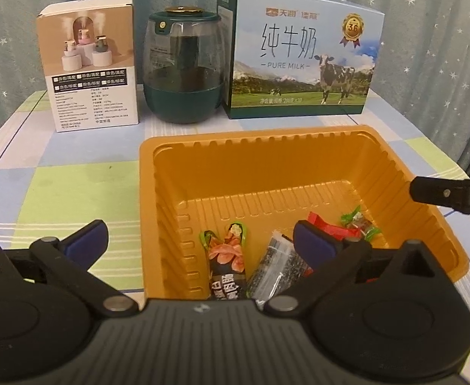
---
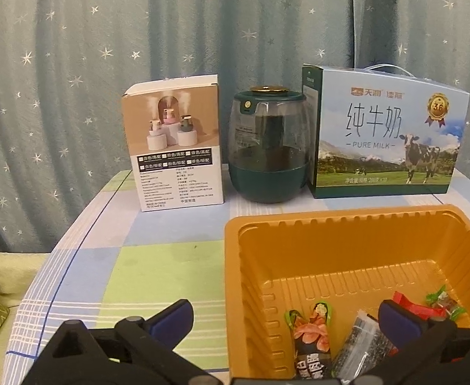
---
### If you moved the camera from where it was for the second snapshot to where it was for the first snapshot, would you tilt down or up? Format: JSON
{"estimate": "down"}

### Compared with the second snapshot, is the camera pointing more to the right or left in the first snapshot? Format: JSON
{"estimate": "right"}

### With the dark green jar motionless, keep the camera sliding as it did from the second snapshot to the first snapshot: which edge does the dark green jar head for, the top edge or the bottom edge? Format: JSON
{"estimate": "the top edge"}

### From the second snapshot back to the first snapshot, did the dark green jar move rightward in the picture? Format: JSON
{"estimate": "no"}

